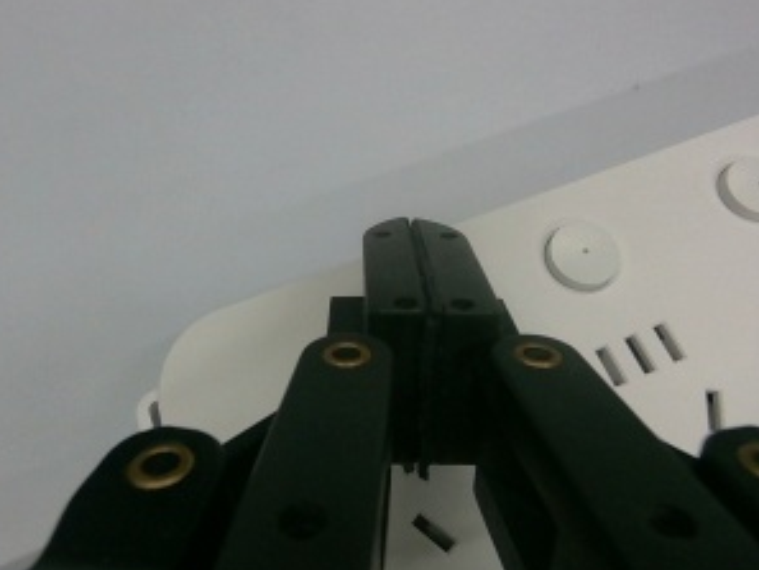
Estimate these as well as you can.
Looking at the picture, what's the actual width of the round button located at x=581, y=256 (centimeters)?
Width-wise, the round button located at x=581, y=256 comes in at 1.5 centimetres.
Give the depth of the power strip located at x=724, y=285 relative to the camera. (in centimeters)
The depth at the power strip located at x=724, y=285 is 11.1 centimetres.
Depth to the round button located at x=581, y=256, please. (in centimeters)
From where the picture was taken, the round button located at x=581, y=256 is about 11.3 centimetres away.
